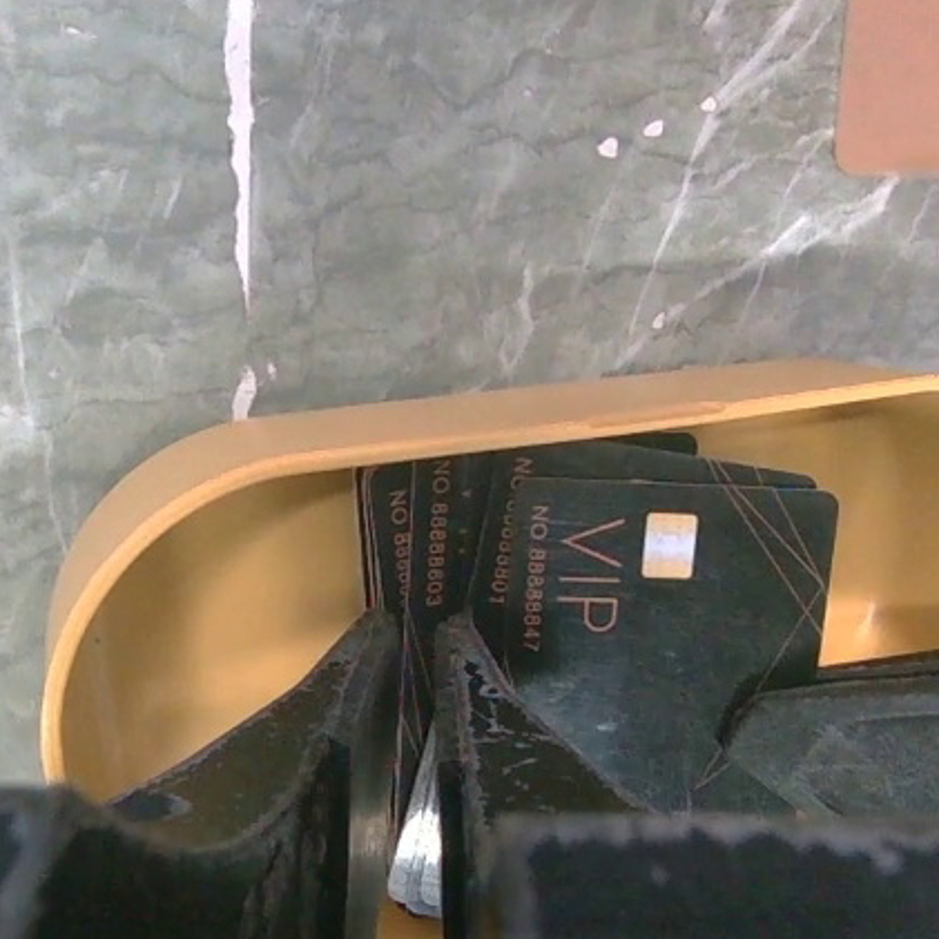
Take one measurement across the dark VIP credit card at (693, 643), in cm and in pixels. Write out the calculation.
True size ≈ 5.3 cm
Edge pixels: (504, 625), (817, 656)
Apparent size = √((817 − 504)² + (656 − 625)²) = 315 px
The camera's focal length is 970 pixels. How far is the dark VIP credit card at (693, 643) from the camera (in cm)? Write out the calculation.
Distance from the camera = focal length × true size / apparent size = 970 × 5.3 / 315 = 16.3 cm
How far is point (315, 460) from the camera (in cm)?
13.1
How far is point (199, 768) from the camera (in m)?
0.085
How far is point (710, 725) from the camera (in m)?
0.164
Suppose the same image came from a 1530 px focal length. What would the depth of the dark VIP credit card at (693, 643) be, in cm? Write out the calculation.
Distance from the camera = focal length × true size / apparent size = 1530 × 5.3 / 315 = 25.7 cm
